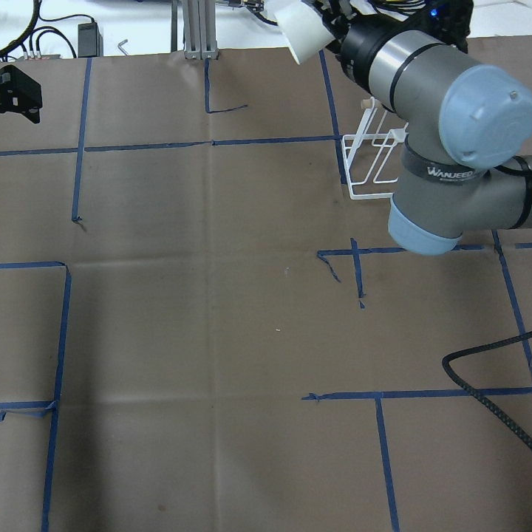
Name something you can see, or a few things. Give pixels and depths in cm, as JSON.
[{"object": "black power adapter", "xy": [90, 43], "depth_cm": 119.3}]
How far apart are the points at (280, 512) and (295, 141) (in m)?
0.635
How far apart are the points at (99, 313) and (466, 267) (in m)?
0.613
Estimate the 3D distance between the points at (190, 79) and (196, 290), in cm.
45.9
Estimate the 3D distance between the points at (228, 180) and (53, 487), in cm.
58.1
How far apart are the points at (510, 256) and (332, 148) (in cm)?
35.3
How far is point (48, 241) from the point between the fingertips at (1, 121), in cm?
29.8
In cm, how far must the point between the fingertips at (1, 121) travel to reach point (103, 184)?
31.7
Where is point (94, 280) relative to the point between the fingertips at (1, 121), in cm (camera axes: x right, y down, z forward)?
6.8, 20.6, 23.4
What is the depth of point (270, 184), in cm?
94.1
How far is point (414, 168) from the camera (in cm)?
49.4
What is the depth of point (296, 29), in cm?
62.9
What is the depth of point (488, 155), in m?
0.438
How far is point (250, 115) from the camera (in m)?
1.003
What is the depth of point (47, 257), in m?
0.902
